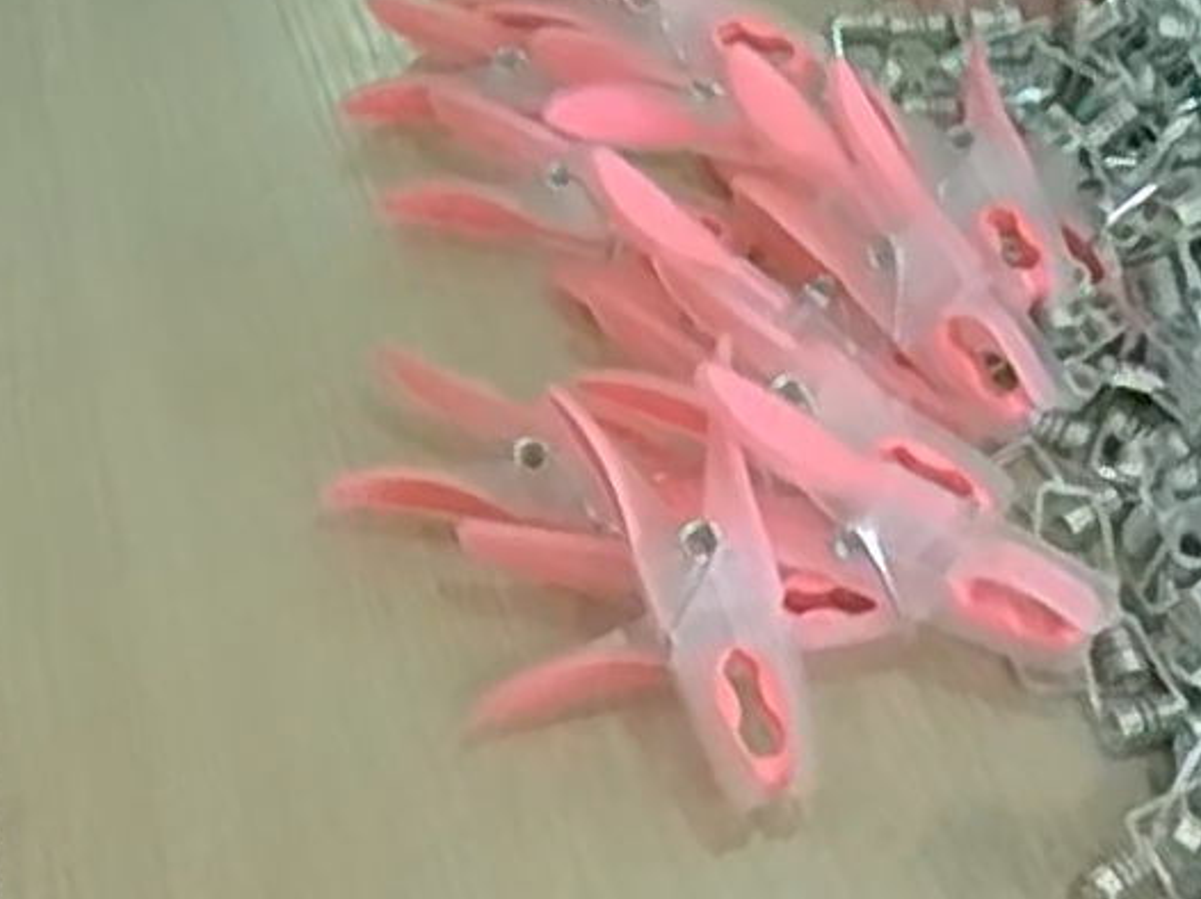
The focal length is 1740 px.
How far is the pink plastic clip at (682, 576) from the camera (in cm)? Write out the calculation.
Edge pixels: (563, 389), (747, 811)
True size ≈ 8.0 cm
Apparent size = √((747 - 563)² + (811 - 389)²) = 460 px
Depth = focal length × true size / apparent size = 1740 × 8.0 / 460 = 30.3 cm
